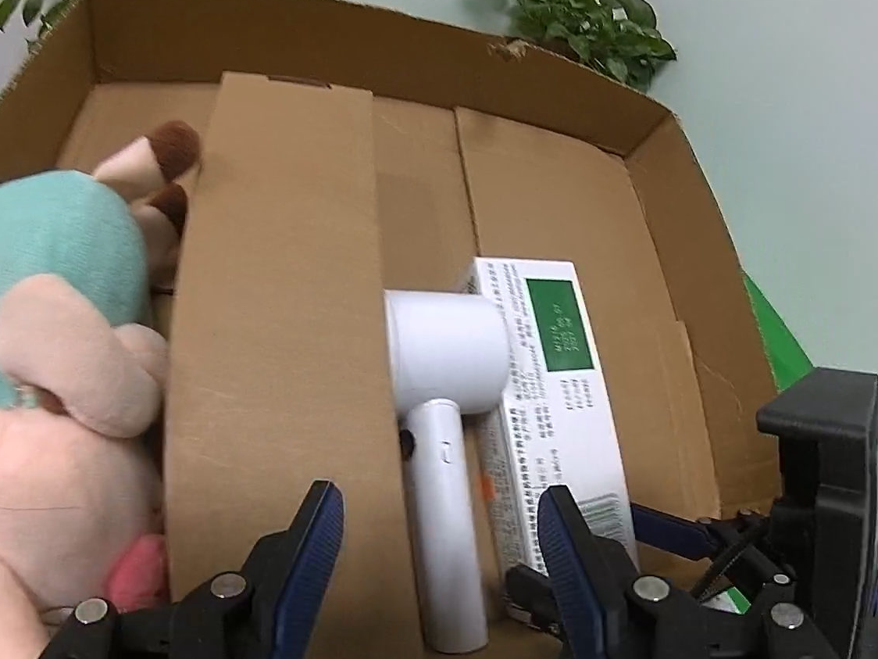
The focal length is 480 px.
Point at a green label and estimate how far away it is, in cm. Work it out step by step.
Location: (558, 317)
Edges: (549, 279), (571, 370)
Span in pixels = sqrt((571 - 549)^2 + (370 - 279)^2) = 94 px
Actual span: about 4.7 cm
Distance = focal length * actual span / span in pixels = 480 * 4.7 / 94 = 24.0 cm
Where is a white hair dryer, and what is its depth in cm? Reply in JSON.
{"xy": [445, 342], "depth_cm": 18.7}
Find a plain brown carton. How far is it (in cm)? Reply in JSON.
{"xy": [523, 141], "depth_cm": 32.7}
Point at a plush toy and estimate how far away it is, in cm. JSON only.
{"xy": [33, 476], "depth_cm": 8.5}
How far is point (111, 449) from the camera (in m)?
0.111
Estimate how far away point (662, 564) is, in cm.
23.4
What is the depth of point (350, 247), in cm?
17.4
